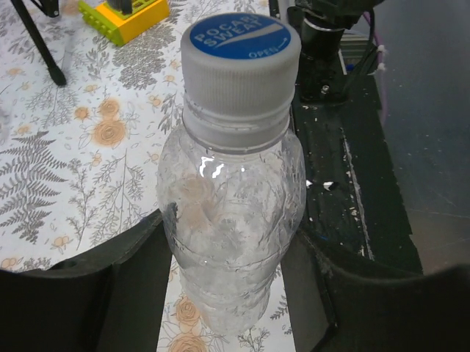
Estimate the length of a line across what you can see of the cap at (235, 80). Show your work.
True size ≈ 2.8 cm
Opposite edges: (184, 79), (294, 82)
Size in the image = √((294 - 184)² + (82 - 79)²) = 110 px
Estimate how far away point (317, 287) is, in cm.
7.8
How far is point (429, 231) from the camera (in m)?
0.336
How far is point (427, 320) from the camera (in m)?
0.040
